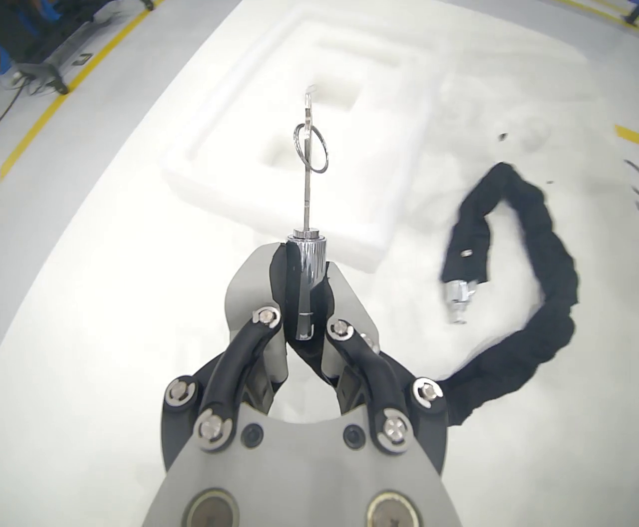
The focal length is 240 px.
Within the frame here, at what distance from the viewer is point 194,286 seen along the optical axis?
203mm

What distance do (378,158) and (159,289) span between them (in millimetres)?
219

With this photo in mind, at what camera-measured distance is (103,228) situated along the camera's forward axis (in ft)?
0.728

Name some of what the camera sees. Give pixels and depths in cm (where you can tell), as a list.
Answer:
- metal pin [456, 299]: 18.5 cm
- chrome lock cylinder [305, 294]: 10.2 cm
- key ring [313, 147]

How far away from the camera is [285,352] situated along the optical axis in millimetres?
91

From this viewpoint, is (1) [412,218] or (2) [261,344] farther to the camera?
(1) [412,218]

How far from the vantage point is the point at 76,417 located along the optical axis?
6.54 inches

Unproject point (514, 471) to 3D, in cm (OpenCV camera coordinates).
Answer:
(15.1, 14.8, 15.5)

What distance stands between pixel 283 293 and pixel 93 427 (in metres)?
0.196

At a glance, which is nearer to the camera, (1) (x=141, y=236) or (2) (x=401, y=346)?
(2) (x=401, y=346)

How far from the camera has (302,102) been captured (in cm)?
23.4

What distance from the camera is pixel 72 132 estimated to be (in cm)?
114.7

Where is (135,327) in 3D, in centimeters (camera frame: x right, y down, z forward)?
(-14.1, 4.9, 19.1)

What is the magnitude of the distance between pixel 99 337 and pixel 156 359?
0.055m

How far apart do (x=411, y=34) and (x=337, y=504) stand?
405 mm

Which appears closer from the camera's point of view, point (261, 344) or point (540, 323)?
point (261, 344)

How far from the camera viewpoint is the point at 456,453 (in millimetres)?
159

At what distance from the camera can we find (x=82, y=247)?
215 mm
